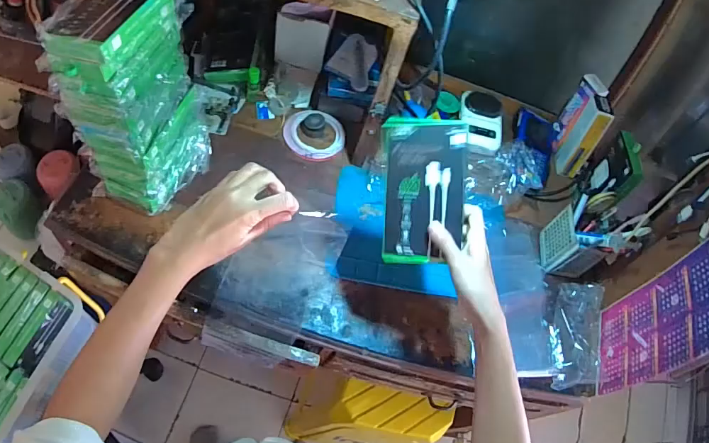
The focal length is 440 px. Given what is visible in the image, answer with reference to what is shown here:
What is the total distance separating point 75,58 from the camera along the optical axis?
0.376 m

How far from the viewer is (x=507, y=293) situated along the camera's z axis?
65.8 centimetres

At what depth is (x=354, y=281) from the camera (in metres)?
0.630

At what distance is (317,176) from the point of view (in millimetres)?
729

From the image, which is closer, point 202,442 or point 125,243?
point 125,243

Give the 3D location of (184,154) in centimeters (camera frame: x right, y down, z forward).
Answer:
(-25.4, -9.7, 61.1)

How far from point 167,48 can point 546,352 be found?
2.339 ft

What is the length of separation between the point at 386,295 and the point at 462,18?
68.5 cm

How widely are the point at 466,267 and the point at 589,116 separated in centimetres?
46.8

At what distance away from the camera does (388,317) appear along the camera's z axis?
61.8cm

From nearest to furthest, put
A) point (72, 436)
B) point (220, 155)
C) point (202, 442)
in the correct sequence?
point (72, 436) < point (220, 155) < point (202, 442)

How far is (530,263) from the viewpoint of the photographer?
0.703m

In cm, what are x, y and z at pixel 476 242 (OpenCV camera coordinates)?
(13.3, 2.6, 46.0)

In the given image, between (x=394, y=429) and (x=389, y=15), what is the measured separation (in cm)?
78.7

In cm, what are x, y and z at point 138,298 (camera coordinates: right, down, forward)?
(-19.2, 7.7, 35.9)

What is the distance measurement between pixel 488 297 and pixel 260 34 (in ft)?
1.984

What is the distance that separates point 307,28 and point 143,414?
1.132 m

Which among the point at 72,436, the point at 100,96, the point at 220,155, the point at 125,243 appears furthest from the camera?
the point at 220,155

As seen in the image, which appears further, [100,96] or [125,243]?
[125,243]

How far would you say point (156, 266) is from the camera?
0.366 m

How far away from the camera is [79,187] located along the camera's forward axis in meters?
0.583

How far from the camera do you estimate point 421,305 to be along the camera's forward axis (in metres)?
0.633
